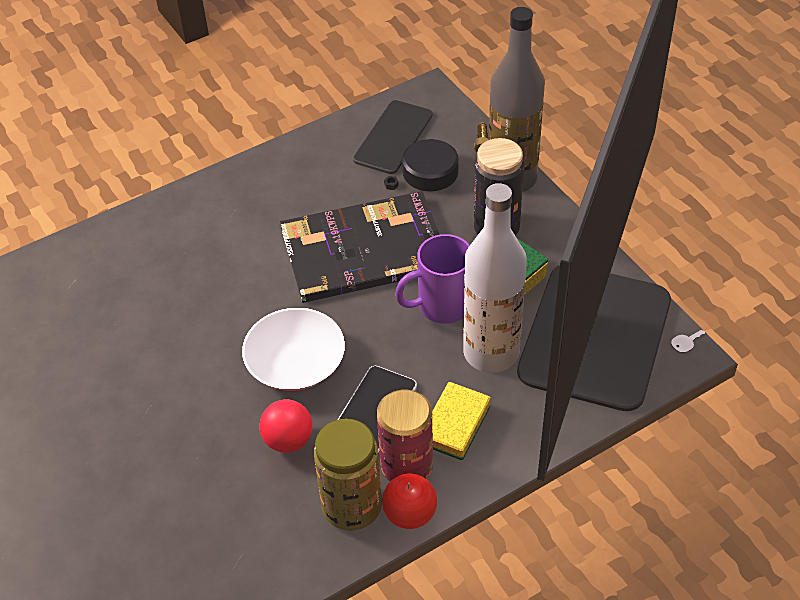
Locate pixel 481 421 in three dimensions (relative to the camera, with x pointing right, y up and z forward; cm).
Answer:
(10.5, -15.6, 159.3)

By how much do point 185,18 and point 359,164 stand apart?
163.8cm

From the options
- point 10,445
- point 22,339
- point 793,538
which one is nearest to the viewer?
point 10,445

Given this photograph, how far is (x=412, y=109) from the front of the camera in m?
1.97

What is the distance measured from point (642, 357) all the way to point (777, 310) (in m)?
1.23

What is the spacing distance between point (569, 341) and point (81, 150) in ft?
7.03

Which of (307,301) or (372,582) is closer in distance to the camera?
(372,582)

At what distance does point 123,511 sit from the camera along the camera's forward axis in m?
1.53

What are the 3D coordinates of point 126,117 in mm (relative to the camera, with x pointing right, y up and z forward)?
(-713, 476, 3235)

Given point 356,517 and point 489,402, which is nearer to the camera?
point 356,517

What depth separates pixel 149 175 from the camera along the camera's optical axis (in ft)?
10.15

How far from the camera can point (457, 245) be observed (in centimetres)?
168.0

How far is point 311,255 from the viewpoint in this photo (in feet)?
5.81

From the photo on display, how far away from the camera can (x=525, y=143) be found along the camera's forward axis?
5.858 feet

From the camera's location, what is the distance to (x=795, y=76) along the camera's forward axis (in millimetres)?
3263

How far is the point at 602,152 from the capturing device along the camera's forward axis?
4.001 ft

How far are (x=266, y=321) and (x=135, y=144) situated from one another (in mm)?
1628

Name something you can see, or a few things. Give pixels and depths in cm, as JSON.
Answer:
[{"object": "jar", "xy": [501, 169], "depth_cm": 168.2}, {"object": "bottle", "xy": [494, 288], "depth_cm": 151.6}]
